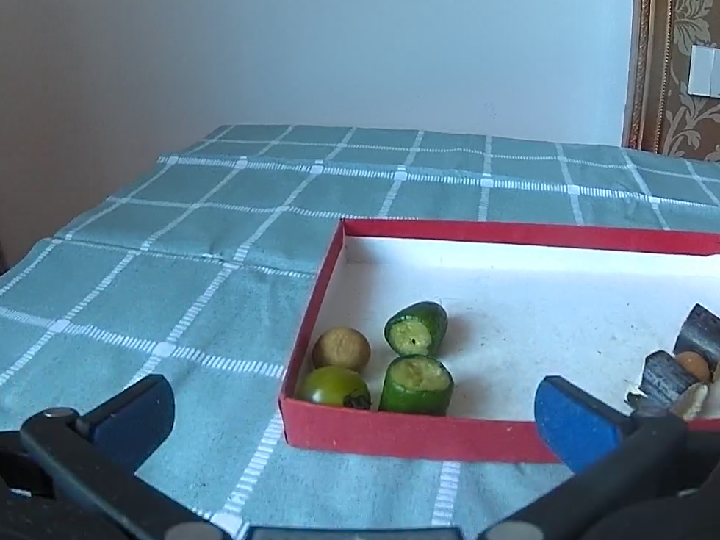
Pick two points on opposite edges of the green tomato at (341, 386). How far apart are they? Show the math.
True size: about 3.0 cm
Edge pixels: (303, 383), (368, 389)
Apparent size = sqrt((368 - 303)^2 + (389 - 383)^2) = 65 px
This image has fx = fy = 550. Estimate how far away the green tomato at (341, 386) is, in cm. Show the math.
Depth = focal length * true size / apparent size = 550 * 3.0 / 65 = 25.4 cm
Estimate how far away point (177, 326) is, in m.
0.339
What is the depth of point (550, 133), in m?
0.908
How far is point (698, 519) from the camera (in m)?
0.055
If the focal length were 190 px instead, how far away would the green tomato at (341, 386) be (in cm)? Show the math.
Depth = focal length * true size / apparent size = 190 * 3.0 / 65 = 8.8 cm
